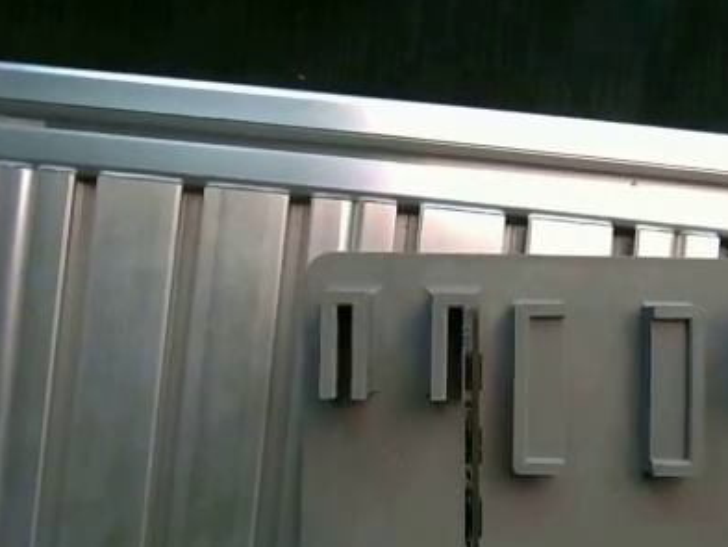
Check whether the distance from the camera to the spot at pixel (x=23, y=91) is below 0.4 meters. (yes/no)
yes
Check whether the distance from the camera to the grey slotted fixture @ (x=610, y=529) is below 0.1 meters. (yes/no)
no
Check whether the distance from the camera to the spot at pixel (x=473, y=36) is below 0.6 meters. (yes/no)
no
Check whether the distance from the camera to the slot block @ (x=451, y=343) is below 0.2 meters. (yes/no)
no
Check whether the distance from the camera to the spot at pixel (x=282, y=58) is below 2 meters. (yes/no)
yes
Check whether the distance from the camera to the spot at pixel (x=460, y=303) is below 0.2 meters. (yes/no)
no
